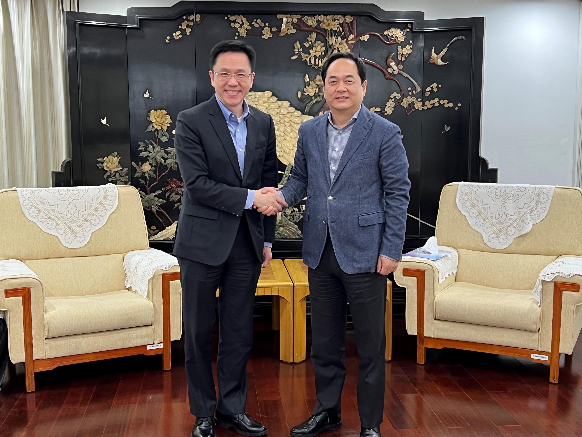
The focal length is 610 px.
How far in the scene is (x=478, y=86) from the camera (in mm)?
4397

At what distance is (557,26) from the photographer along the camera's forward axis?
4672 mm

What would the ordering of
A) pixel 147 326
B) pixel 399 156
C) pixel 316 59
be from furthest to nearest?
pixel 316 59, pixel 147 326, pixel 399 156

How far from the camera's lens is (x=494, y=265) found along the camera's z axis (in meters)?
3.82

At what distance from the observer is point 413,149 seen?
4482 mm

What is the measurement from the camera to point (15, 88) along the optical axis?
4.31 meters

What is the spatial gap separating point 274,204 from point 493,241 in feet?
6.45

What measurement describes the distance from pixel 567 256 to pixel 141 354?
256cm

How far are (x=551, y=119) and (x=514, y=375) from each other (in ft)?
7.50

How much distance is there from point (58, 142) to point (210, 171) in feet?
7.92

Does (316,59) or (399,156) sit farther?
(316,59)

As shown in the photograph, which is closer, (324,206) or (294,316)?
(324,206)

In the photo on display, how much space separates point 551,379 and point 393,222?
1.58 meters

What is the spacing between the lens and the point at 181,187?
4.35m

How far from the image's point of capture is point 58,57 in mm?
4306

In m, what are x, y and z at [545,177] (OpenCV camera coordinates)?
(2.00, -0.32, 4.80)

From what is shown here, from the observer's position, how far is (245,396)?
2678mm

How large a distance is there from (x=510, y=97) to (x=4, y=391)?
3982mm

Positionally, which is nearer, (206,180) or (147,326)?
(206,180)

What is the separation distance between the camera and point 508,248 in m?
3.83

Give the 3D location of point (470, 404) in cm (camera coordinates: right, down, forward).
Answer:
(88, 91, 298)

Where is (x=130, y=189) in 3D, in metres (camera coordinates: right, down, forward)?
(-1.04, -0.19, 3.94)

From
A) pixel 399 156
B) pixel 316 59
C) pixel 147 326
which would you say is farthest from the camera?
pixel 316 59
